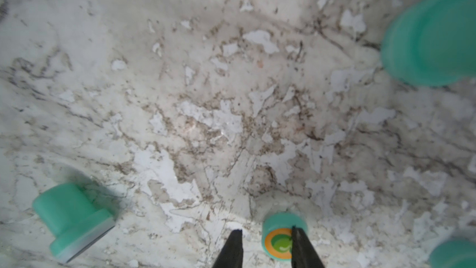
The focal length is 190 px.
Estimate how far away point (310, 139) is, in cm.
8.8
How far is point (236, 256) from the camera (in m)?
0.08
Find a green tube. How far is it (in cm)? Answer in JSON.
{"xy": [460, 35], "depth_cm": 4.7}
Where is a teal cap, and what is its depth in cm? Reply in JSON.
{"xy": [76, 222], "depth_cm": 9.7}
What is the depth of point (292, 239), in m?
0.09
